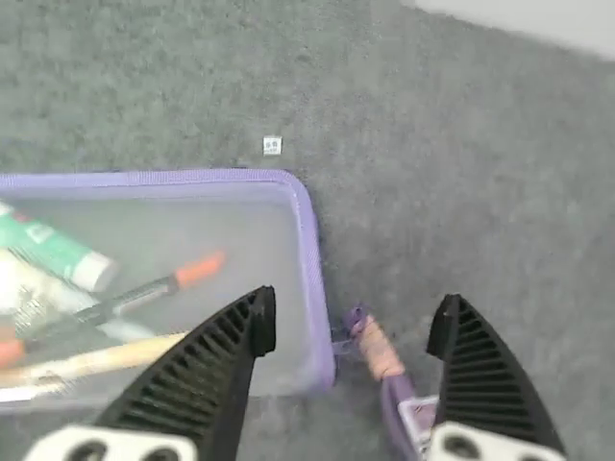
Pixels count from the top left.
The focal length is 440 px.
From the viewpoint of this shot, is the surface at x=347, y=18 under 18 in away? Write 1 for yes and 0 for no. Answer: 1
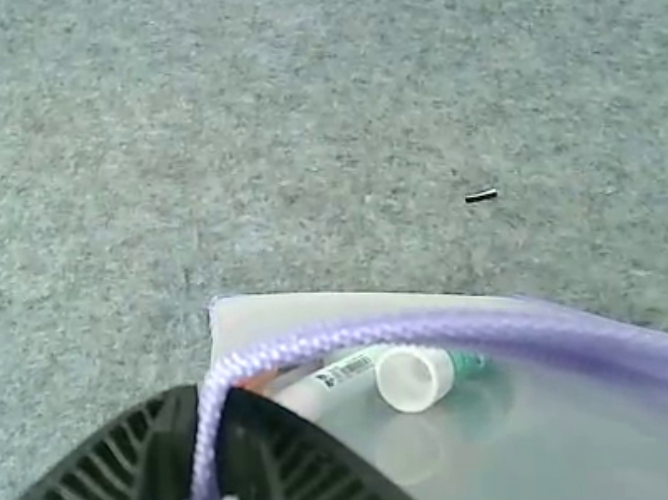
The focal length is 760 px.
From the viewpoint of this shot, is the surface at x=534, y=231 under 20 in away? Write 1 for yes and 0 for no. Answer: 1
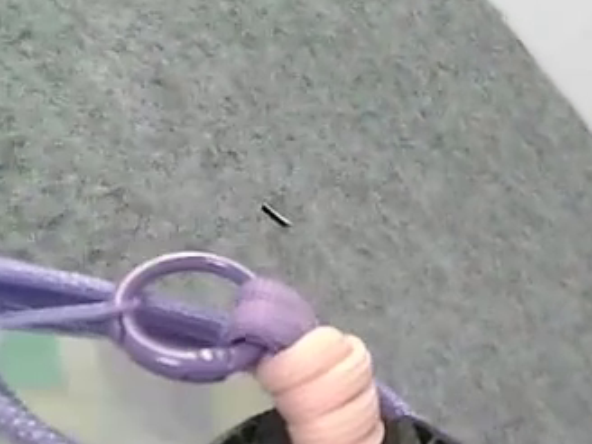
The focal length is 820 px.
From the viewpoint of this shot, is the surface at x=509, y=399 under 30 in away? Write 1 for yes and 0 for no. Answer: 1
